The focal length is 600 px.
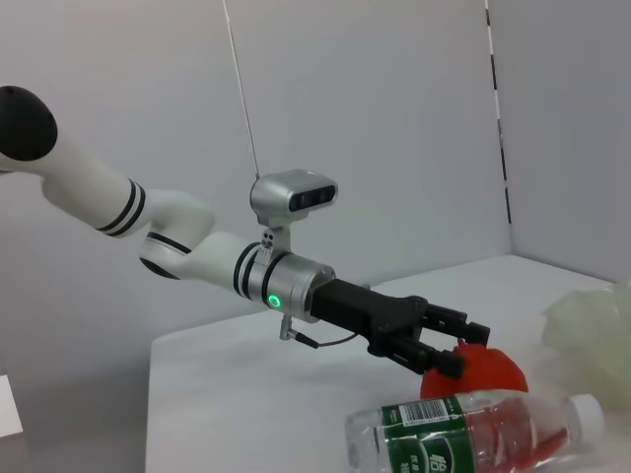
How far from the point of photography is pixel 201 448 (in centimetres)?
53.1

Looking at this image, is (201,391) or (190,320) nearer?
(201,391)

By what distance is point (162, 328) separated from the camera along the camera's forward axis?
0.889 metres

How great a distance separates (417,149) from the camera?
3.093 feet

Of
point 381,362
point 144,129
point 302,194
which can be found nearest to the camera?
point 302,194

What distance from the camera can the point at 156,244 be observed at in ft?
1.992

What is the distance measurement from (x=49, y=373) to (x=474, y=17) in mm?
821

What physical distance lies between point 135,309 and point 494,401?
60.1 centimetres

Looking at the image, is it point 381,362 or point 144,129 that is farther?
point 144,129

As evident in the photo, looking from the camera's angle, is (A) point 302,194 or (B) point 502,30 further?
(B) point 502,30

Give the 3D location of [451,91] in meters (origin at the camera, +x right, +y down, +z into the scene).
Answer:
(0.201, -0.230, 0.937)

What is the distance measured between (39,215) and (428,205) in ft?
1.884

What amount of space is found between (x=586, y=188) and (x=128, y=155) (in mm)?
626

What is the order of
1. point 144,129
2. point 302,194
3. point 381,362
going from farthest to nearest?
1. point 144,129
2. point 381,362
3. point 302,194

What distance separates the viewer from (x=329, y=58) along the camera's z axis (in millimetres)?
883

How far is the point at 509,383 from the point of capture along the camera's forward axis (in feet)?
1.544

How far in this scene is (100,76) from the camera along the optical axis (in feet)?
2.675

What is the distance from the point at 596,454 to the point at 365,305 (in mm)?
206

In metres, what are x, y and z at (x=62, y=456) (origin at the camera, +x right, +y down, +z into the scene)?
(-0.380, 0.321, 0.884)

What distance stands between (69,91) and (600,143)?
695 mm

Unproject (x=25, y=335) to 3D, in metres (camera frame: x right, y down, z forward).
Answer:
(-0.412, 0.136, 0.837)

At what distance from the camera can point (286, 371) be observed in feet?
2.211

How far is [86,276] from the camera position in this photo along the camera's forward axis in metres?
0.846
